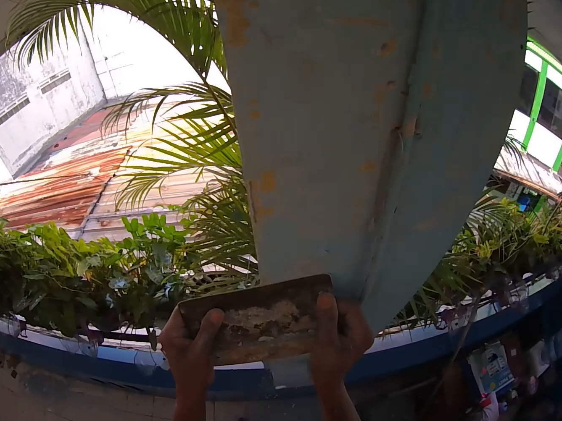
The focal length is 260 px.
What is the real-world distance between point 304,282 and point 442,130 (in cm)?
22.0

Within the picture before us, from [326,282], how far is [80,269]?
1.063 meters

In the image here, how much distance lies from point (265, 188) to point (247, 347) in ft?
0.736

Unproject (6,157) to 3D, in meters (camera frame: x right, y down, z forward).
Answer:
(-6.987, -1.671, 3.704)

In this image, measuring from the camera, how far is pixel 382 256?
0.273m

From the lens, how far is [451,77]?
0.140 metres

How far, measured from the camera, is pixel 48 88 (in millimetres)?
4414

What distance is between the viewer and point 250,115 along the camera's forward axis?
15.3 cm

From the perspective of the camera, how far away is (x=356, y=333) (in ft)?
0.889

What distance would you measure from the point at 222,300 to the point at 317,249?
13.5 cm

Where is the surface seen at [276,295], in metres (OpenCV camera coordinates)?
(-0.004, 0.101, 0.298)

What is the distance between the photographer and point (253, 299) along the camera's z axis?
0.975 ft

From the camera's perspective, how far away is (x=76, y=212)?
10.066 feet

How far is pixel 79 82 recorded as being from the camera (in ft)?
18.590

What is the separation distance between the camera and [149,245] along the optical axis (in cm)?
97.9

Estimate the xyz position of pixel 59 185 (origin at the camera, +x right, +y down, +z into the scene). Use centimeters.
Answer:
(-438.7, -62.4, 377.5)
